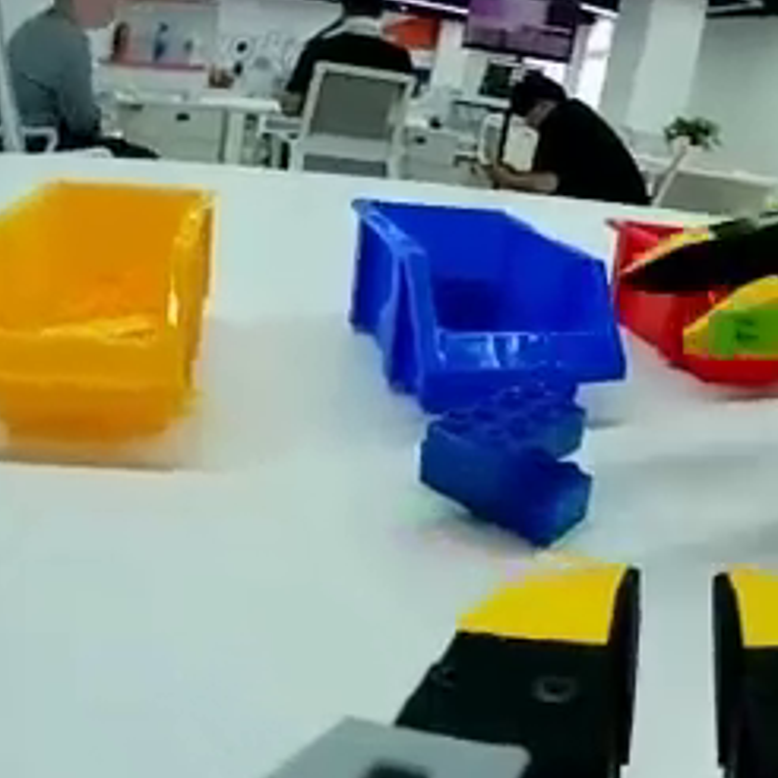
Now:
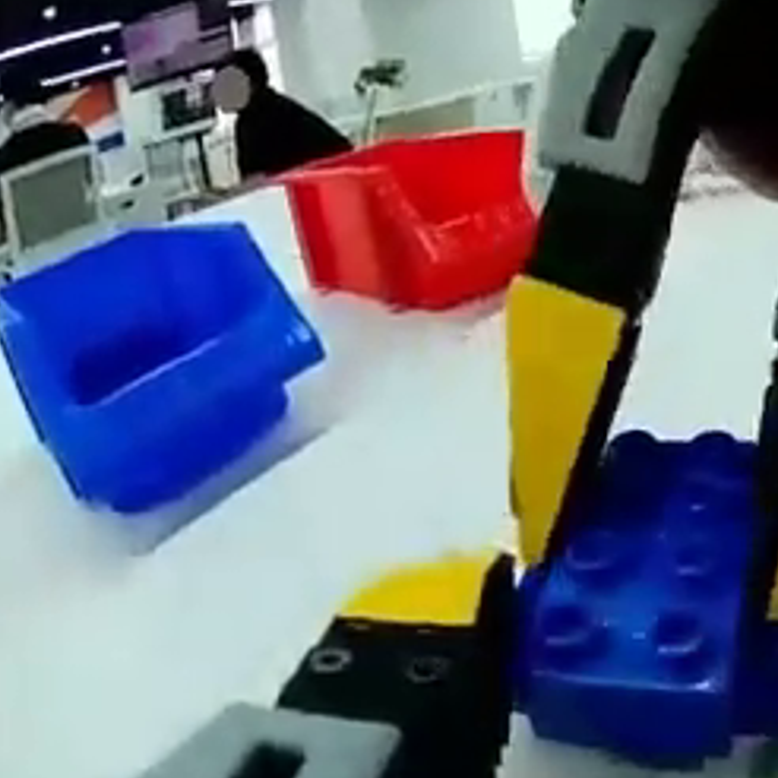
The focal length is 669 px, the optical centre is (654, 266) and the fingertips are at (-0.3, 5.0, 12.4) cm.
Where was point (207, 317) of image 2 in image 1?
[542, 309]
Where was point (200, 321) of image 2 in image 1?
[531, 305]
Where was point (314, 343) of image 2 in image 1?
[621, 370]
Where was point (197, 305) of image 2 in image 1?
[534, 294]
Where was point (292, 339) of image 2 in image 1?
[607, 361]
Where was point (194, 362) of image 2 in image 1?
[530, 341]
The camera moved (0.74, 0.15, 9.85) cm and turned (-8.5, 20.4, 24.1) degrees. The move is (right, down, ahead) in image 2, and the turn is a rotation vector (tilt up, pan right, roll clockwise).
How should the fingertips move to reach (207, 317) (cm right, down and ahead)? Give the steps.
Match in image 1: (542, 309)
Lens distortion: too large to triangulate
Depth ≈ 26.6 cm
Right of the camera ≈ -21.3 cm
Down from the camera ≈ 2.5 cm
From the fingertips = (right, down, depth) − fingertips = (-21.3, 2.5, 26.6) − (-0.3, 5.0, 12.4) = (-21.0, -2.5, 14.2) cm
If I closed now, would that point be between the fingertips? no
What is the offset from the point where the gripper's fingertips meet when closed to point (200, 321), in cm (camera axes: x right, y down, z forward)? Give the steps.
Match in image 1: (531, 305)
Lens distortion: too large to triangulate
Depth ≈ 27.2 cm
Right of the camera ≈ -22.2 cm
Down from the camera ≈ 2.7 cm
From the fingertips = (right, down, depth) − fingertips = (-22.2, 2.7, 27.2) − (-0.3, 5.0, 12.4) = (-21.9, -2.3, 14.8) cm
If I closed now, would that point be between the fingertips? no
